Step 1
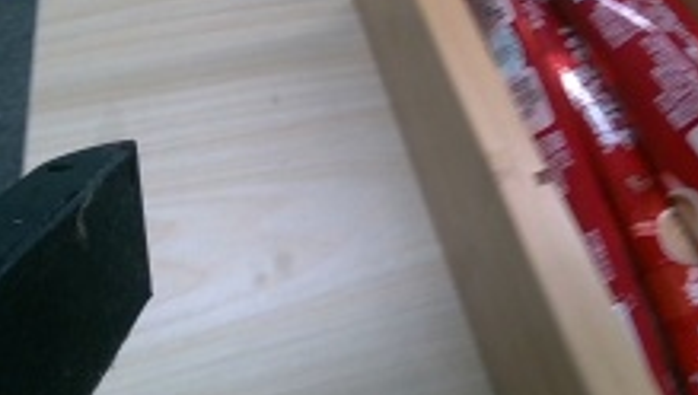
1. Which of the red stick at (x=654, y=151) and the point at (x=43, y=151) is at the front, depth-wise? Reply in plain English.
The red stick at (x=654, y=151) is closer.
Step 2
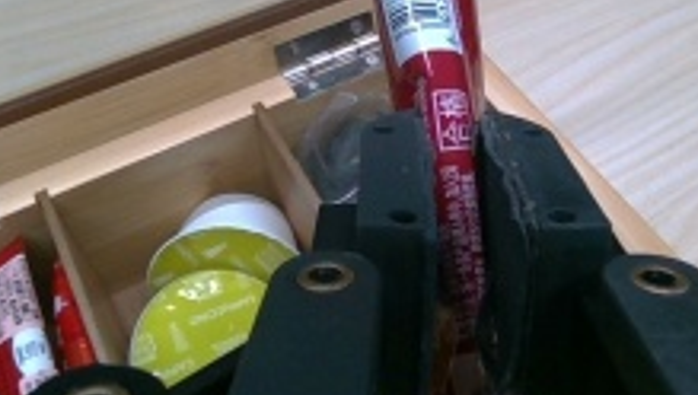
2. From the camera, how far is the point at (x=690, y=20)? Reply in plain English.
35.6 cm or so.
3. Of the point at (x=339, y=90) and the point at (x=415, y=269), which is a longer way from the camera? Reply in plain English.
The point at (x=339, y=90) is farther.
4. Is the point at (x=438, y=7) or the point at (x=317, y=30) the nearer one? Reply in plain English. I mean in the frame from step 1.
The point at (x=438, y=7) is nearer.
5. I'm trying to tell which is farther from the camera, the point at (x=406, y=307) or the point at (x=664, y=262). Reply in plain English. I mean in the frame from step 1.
The point at (x=406, y=307).
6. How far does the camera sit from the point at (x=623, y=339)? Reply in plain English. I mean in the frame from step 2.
The depth is 6.7 cm.
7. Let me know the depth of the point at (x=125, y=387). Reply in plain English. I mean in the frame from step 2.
The depth is 6.5 cm.
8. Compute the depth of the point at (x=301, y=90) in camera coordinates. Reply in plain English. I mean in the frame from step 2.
Maybe 23.4 cm.
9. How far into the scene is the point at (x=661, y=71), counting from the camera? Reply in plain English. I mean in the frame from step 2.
Maybe 33.5 cm.
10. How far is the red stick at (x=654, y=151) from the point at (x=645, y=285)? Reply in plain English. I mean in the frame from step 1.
I get 3.1 cm.
